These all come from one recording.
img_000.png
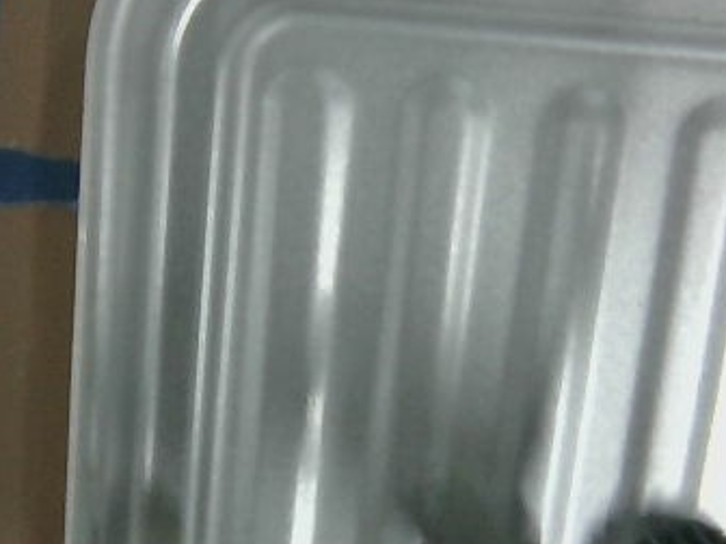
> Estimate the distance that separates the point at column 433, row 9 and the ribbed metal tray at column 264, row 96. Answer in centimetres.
approximately 2.7 centimetres
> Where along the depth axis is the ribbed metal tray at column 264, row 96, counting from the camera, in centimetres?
approximately 14.5 centimetres
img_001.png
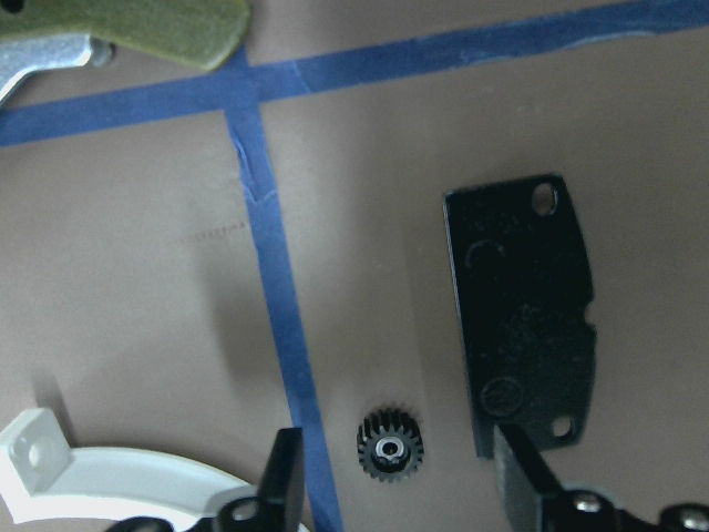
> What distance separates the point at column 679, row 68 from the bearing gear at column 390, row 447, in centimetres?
approximately 14.5 centimetres
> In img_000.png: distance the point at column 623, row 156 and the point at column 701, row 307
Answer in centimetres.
approximately 2.6 centimetres
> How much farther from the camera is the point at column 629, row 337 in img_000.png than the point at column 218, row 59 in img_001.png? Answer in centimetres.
2.6 centimetres
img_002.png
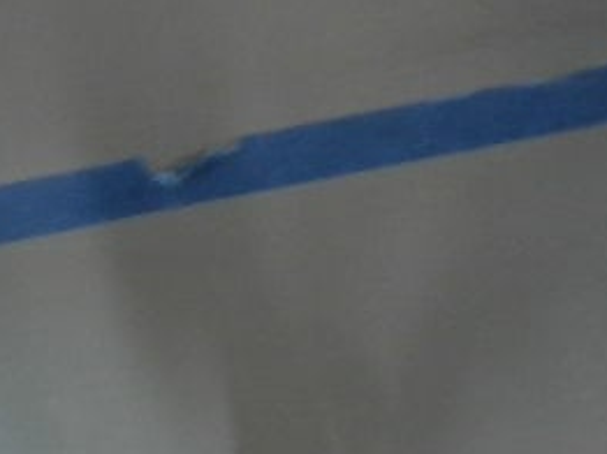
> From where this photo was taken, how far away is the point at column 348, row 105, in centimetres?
approximately 18.8 centimetres
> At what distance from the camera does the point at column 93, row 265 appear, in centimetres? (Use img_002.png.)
approximately 18.4 centimetres
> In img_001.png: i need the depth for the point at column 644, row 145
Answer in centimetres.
approximately 15.4 centimetres
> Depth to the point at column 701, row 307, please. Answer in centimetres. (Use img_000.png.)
approximately 15.5 centimetres
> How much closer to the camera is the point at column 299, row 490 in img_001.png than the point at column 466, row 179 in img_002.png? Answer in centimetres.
4.7 centimetres
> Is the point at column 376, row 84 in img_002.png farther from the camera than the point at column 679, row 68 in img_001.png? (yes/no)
yes
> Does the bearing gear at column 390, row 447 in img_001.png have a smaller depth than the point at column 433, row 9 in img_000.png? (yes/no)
no
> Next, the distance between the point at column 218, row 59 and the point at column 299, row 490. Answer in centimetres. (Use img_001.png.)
approximately 11.8 centimetres
